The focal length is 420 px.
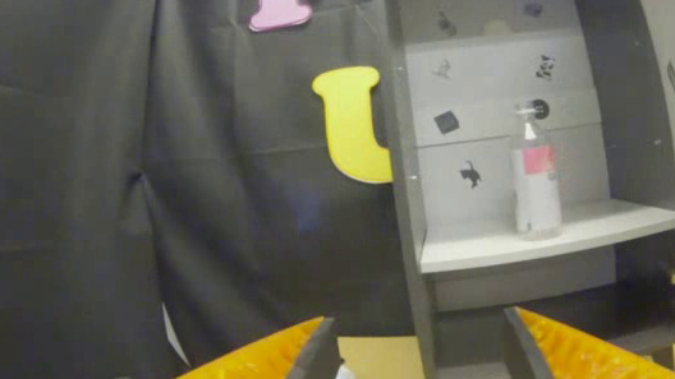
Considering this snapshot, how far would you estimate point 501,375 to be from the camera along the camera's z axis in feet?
1.559

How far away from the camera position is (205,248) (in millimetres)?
1111

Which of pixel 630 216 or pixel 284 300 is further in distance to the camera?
pixel 284 300

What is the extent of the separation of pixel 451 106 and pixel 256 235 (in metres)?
0.636

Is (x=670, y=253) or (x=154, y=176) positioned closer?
(x=670, y=253)

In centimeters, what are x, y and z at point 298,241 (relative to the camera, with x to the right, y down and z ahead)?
(-10.3, 15.6, 105.4)

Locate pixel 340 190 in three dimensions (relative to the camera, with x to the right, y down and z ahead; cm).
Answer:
(0.7, 0.4, 101.1)

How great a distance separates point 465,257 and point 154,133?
965mm

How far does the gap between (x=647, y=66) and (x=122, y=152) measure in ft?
3.987

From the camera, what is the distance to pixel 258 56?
1.058m

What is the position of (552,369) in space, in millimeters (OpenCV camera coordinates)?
(60, 67, 102)

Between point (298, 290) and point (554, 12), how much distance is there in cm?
98.6

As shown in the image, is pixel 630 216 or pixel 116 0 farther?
pixel 116 0

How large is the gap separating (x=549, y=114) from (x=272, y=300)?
87.9 centimetres

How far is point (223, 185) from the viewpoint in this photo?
42.48 inches

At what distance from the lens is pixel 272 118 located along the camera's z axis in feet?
3.418

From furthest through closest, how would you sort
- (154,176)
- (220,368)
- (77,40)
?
(154,176)
(77,40)
(220,368)

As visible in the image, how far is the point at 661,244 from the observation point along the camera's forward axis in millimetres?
467

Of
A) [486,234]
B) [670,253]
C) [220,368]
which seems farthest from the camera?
[486,234]

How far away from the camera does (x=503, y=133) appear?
723mm

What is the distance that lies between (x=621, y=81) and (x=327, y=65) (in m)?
0.713

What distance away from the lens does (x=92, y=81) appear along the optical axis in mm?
932

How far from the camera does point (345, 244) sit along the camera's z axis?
102.5 centimetres
